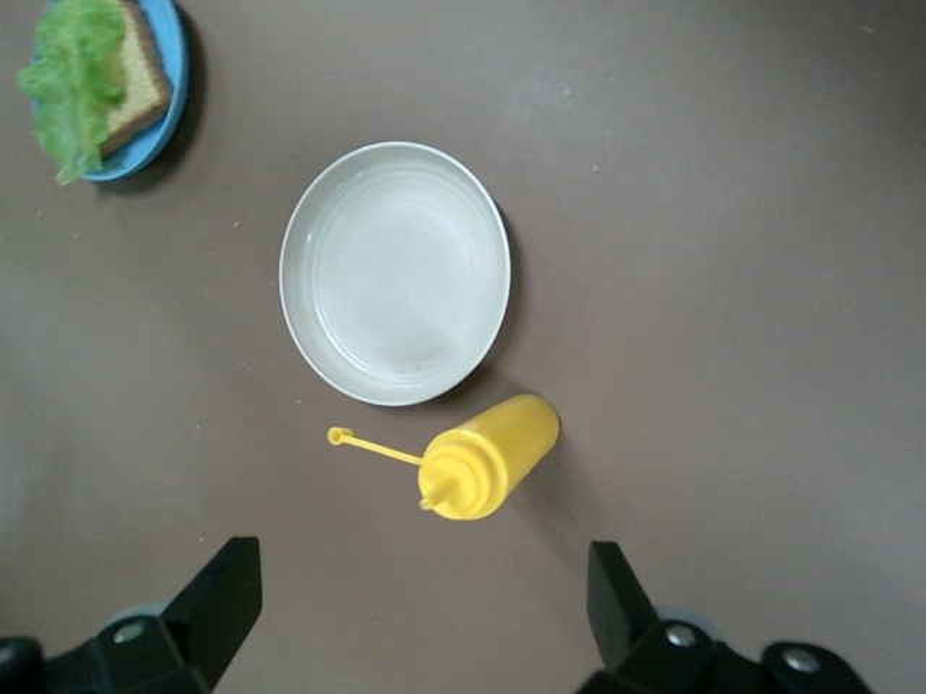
Right now, the yellow bottle seen at (473, 463) is 4.4 in from the gripper tips.
